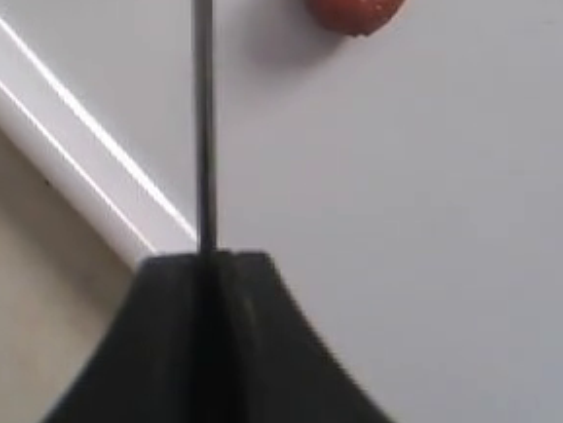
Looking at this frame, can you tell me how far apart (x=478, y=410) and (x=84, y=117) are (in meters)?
0.122

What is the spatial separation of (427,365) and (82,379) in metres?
0.172

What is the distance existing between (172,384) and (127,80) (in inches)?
5.70

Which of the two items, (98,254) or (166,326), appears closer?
(166,326)

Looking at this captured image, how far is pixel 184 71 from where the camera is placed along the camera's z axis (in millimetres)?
227

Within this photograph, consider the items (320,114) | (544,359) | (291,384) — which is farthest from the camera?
(544,359)

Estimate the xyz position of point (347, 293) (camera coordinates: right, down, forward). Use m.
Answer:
(0.016, 0.020, 0.243)

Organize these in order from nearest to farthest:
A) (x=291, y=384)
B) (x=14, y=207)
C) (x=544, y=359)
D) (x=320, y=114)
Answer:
(x=291, y=384)
(x=14, y=207)
(x=320, y=114)
(x=544, y=359)

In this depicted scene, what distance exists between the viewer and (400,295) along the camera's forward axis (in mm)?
247

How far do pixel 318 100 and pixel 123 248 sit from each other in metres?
0.060

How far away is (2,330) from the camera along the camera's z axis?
0.219 m

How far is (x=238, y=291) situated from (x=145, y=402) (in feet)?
0.075

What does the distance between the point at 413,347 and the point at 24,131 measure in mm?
110

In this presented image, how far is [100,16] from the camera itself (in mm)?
220

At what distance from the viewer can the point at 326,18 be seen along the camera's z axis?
0.225 m

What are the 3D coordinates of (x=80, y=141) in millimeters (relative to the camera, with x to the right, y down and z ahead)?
(-46, -16, 218)

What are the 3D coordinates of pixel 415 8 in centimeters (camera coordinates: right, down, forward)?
(3.5, -5.2, 24.5)

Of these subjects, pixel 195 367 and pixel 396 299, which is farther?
pixel 396 299

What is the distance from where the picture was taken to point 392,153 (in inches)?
9.63

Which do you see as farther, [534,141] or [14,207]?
[534,141]

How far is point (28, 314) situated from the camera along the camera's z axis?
0.220 m

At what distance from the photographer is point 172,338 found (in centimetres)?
9.5

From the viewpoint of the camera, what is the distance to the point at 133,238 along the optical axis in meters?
0.220
